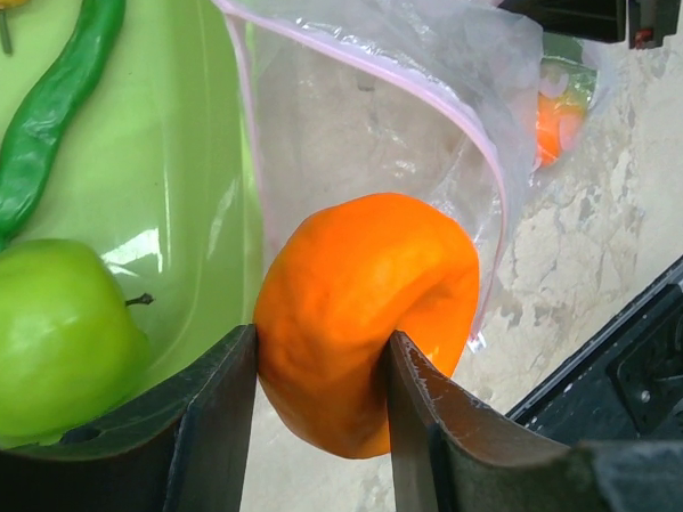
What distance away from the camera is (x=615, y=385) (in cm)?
40.9

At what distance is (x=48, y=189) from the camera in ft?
0.799

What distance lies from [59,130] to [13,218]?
0.046 metres

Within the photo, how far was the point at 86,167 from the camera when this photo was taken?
251mm

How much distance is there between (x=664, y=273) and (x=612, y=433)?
16.3cm

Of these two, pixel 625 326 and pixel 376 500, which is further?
pixel 625 326

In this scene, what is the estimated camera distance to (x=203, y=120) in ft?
0.809

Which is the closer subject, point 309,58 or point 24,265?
point 24,265

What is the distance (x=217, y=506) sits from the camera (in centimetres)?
8.9

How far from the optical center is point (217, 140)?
23.2cm

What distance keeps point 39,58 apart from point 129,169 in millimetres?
67

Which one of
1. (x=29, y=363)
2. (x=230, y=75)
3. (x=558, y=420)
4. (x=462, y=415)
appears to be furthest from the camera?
(x=558, y=420)

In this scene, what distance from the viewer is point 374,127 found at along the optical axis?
32.9 cm

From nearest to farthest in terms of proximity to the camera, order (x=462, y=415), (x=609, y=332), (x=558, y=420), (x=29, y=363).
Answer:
(x=462, y=415)
(x=29, y=363)
(x=558, y=420)
(x=609, y=332)

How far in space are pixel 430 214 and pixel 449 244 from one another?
0.011 meters

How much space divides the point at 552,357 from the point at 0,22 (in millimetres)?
413

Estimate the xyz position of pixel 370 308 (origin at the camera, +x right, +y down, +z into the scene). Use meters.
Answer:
(0.007, 0.014, 0.128)

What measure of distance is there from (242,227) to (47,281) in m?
0.075

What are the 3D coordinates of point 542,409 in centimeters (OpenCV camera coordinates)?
(15.5, 11.8, 37.5)

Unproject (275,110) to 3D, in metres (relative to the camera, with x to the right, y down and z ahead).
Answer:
(-0.040, -0.089, 0.300)

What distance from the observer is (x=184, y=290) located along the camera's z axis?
268 millimetres

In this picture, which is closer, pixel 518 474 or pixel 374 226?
pixel 518 474

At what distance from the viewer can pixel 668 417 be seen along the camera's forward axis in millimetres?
431
